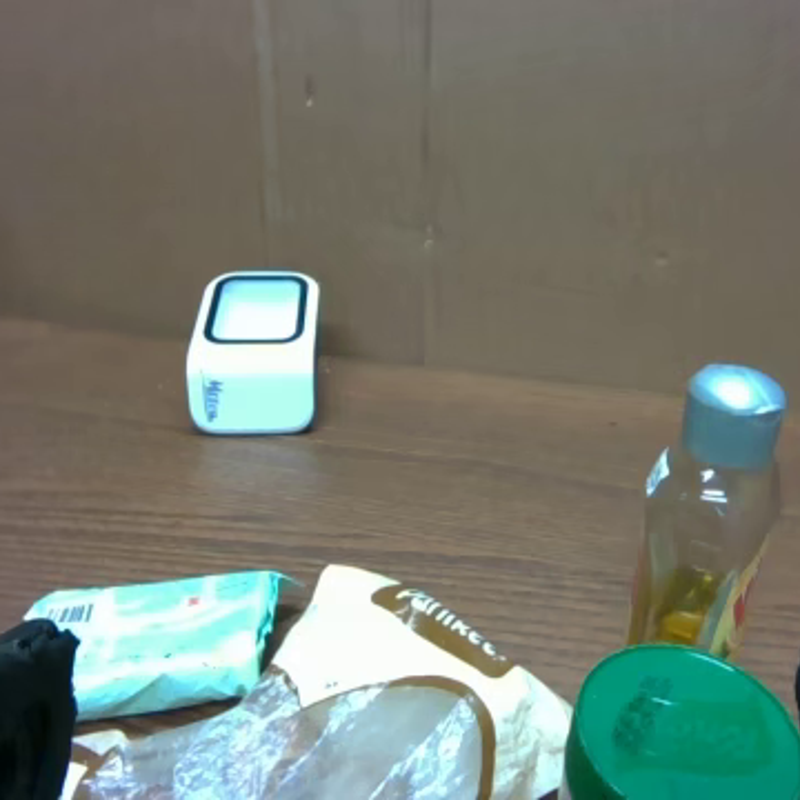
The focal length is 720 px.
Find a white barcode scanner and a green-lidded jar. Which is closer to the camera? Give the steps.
White barcode scanner: at (250, 374), depth ≈ 50.5 cm
Green-lidded jar: at (685, 732), depth ≈ 20.6 cm
Depths: 20.6 < 50.5
Answer: green-lidded jar
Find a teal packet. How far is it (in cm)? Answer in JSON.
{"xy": [172, 634], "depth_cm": 31.2}
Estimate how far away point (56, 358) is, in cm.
64.2
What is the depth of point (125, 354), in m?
0.656
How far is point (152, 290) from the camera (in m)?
0.693
